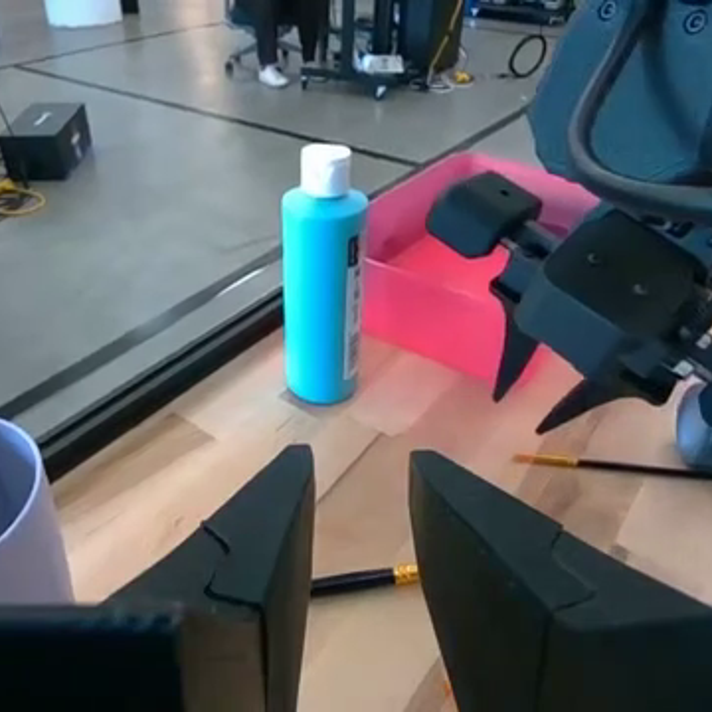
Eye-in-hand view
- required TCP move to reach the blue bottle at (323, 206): Left 0.1 centimeters, up 1.5 centimeters and forward 26.5 centimeters.
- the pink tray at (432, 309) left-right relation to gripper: Right.
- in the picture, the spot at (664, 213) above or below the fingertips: Above.
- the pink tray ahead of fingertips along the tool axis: 32.9 centimeters.
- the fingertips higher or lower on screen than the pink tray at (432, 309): Lower.
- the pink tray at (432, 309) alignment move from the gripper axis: Right 7.6 centimeters and down 6.1 centimeters.
